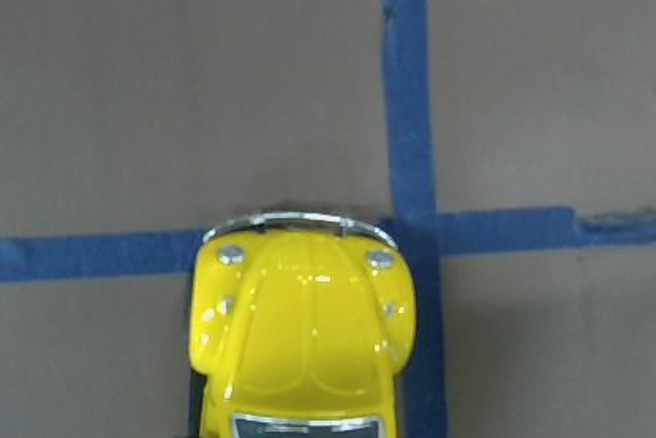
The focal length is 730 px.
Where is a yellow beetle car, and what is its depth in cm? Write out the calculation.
Pixel: (302, 321)
Endpoints: (201, 404), (394, 404)
Apparent span = 394 - 201 = 193 px
True span ~ 3.9 cm
Depth = focal length * true span / apparent span = 730 * 3.9 / 193 = 14.8 cm
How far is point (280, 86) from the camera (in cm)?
16.8
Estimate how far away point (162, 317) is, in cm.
17.1
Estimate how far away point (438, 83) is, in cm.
17.0
